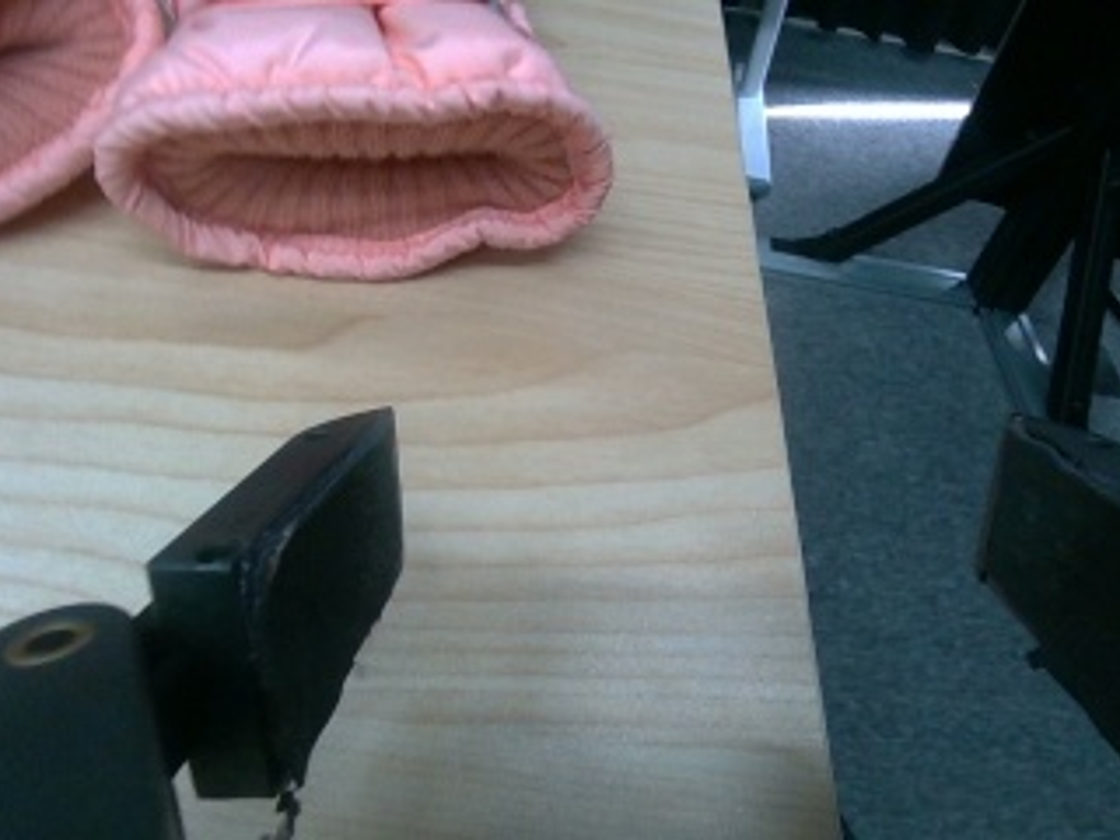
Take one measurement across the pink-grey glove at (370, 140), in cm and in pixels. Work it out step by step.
Actual size ≈ 9.5 cm
Opposite edges: (99, 140), (603, 140)
Size in the image = 603 - 99 = 504 px
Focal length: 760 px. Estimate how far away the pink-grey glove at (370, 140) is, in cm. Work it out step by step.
Depth = focal length · actual size / size in the image = 760 · 9.5 / 504 = 14.3 cm
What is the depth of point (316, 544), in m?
0.073
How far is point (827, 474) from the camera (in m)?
0.939
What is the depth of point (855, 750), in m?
0.721
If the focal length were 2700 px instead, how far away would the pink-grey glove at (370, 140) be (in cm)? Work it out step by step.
Depth = focal length · actual size / size in the image = 2700 · 9.5 / 504 = 50.9 cm
